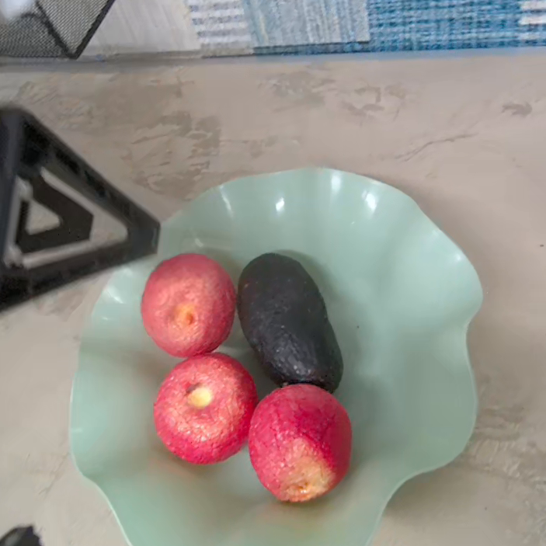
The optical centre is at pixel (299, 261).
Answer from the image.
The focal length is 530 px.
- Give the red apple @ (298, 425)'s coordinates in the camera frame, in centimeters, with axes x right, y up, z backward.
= [0.0, -7.3, -25.8]
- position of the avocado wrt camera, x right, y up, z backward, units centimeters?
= [-0.9, -2.3, -30.0]
